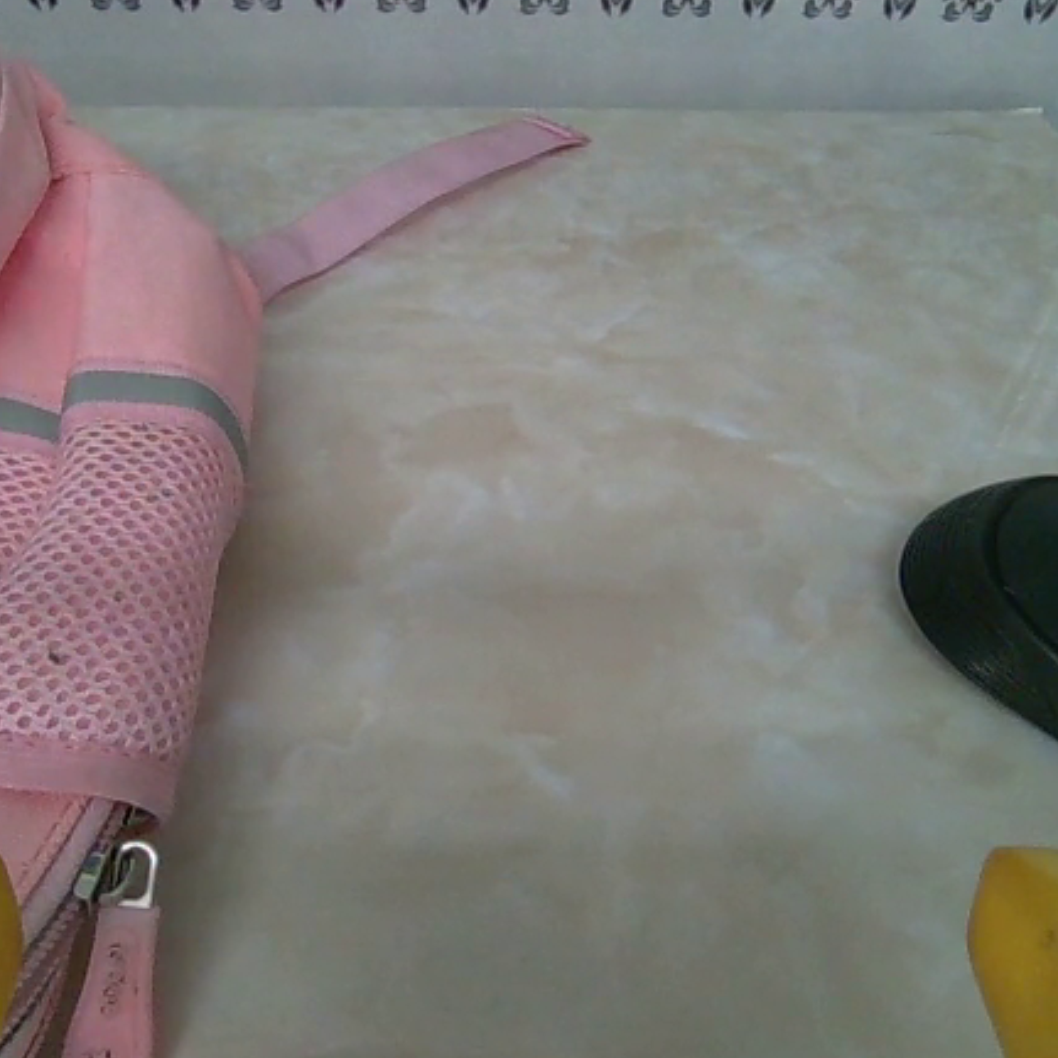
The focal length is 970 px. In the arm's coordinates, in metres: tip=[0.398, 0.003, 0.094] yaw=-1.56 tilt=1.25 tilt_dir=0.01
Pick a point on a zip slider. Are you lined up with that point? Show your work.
Zip slider: pixel (109, 1046)
Spot straight below the gripper: below the picture
Error right in the picture ≈ -0.063 m
Error up in the picture ≈ 0.012 m
Picture right, in the arm's axes = (cos(yaw), sin(yaw)) = (cos(-1.56), sin(-1.56)) = (0.011, -1.000)
Picture up, in the arm's axes = (-sin(yaw), cos(yaw)) = (1.000, 0.011)
Move = error right × picture right + error up × picture up = -0.063 × (0.011, -1.000) + 0.012 × (1.000, 0.011) = (0.011, 0.063) m
Goal = tip + move = (0.398, 0.003) + (0.011, 0.063) = (0.409, 0.066) m
Distance to move = √(0.011² + 0.063²) = 0.064 m
Lined up (within 0.02 m)? 0.064 ≥ 0.02, so no
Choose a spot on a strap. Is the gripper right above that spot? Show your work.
Strap: pixel (337, 229)
Spot straight below the gripper: below the picture
Error right in the picture ≈ -0.055 m
Error up in the picture ≈ 0.282 m
Picture right, in the arm's axes = (cos(yaw), sin(yaw)) = (cos(-1.56), sin(-1.56)) = (0.011, -1.000)
Picture up, in the arm's axes = (-sin(yaw), cos(yaw)) = (1.000, 0.011)
Move = error right × picture right + error up × picture up = -0.055 × (0.011, -1.000) + 0.282 × (1.000, 0.011) = (0.281, 0.058) m
Goal = tip + move = (0.398, 0.003) + (0.281, 0.058) = (0.679, 0.061) m
Distance to move = √(0.281² + 0.058²) = 0.287 m
Lined up (within 0.02 m)? 0.287 ≥ 0.02, so no
